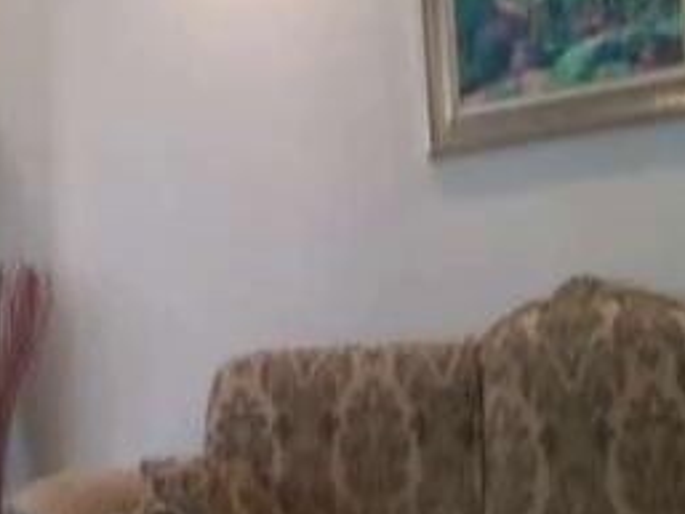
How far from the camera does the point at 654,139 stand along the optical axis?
249.7 centimetres

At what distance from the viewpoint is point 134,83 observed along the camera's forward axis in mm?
2877

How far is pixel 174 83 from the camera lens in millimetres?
2840

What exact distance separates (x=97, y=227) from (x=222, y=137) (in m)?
0.493

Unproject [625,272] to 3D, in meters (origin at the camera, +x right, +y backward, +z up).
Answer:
(0.760, -2.471, -0.037)

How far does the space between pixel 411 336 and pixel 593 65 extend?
758mm

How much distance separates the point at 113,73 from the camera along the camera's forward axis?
290.2cm

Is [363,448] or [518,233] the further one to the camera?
[518,233]

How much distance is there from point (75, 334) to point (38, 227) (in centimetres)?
32.3

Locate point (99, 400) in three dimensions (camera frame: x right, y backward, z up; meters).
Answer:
(-0.803, -2.782, -0.356)

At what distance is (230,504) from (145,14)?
4.835 feet

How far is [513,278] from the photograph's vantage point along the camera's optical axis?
253.6cm

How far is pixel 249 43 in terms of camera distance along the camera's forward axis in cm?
278.9

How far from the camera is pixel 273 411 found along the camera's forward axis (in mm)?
2324

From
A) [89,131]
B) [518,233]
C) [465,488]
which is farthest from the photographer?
[89,131]

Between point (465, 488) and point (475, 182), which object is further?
point (475, 182)

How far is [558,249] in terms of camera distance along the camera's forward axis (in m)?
2.519

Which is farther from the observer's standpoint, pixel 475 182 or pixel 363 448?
pixel 475 182

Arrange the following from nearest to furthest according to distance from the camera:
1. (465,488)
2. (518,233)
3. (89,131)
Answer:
(465,488), (518,233), (89,131)

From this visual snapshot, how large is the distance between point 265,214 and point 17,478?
1091 mm

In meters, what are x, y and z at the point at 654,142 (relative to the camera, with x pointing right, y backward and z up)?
(0.839, -2.496, 0.230)

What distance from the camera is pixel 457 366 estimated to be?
7.483 ft

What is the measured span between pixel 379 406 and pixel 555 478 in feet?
1.468
